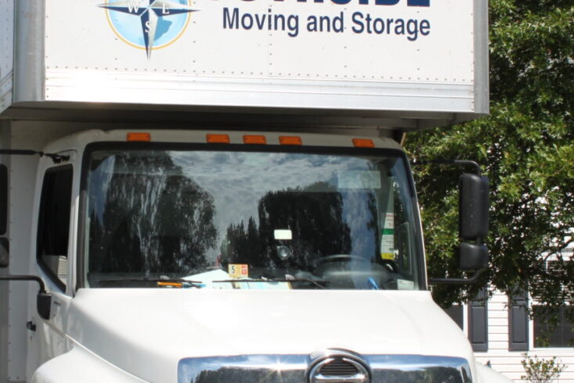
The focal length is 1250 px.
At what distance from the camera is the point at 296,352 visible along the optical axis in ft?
17.4

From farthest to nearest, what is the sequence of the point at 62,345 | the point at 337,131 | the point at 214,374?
1. the point at 337,131
2. the point at 62,345
3. the point at 214,374

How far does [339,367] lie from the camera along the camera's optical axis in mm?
5286

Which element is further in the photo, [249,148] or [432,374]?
[249,148]

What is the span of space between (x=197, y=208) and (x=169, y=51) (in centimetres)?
82

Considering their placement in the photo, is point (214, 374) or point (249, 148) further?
point (249, 148)

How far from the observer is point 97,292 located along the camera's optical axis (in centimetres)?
604

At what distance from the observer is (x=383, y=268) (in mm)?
6623

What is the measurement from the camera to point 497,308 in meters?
22.1

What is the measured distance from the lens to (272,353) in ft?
17.3

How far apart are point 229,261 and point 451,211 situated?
23.2 ft

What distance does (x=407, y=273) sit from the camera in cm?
670

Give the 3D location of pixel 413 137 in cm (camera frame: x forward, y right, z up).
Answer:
(1410, 140, 60)

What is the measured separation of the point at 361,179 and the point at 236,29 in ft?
3.49

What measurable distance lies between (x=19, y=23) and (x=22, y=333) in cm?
196

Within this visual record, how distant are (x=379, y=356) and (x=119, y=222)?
162 cm

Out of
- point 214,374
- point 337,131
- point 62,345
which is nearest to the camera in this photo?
point 214,374

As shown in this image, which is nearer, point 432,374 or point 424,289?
point 432,374

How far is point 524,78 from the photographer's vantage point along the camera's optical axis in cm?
1426

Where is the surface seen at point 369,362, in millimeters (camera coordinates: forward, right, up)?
(5349, 348, -723)

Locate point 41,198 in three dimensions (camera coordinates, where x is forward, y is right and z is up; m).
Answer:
(6.88, -1.37, -0.04)

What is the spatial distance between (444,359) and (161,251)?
5.11ft

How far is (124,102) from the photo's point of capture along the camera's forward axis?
627 centimetres
